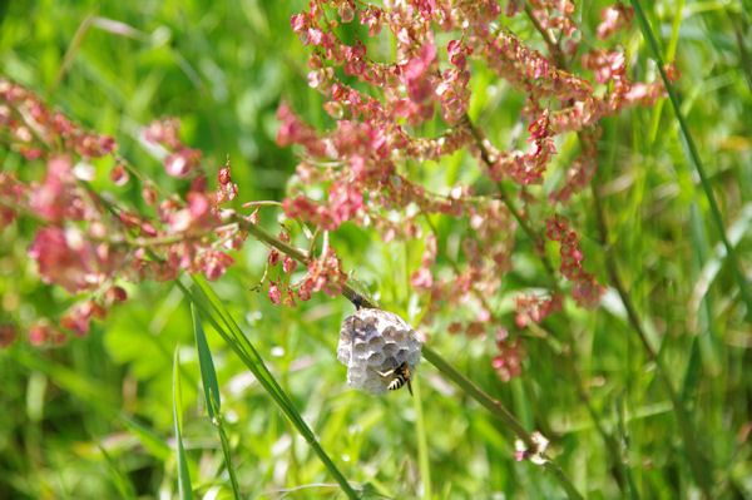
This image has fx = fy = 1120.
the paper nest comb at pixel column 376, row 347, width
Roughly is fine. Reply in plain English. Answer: About 0.03 meters, judging by the image.
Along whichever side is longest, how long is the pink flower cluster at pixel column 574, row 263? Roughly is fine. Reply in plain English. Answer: I'd guess 0.04 meters.
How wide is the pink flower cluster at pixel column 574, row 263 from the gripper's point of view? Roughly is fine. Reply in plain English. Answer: Looks like 0.01 meters.
